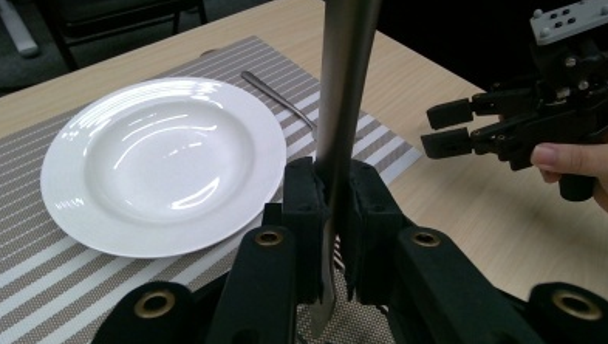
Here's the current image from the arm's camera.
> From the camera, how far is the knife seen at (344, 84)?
0.074 m
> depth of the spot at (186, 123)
0.361 m
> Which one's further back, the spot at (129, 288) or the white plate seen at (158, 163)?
The white plate seen at (158, 163)
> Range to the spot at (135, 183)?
0.313 m
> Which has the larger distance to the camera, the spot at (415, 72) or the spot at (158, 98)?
The spot at (415, 72)
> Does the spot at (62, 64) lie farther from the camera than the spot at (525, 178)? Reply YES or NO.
YES
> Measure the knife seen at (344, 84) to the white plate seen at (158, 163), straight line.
0.299 m
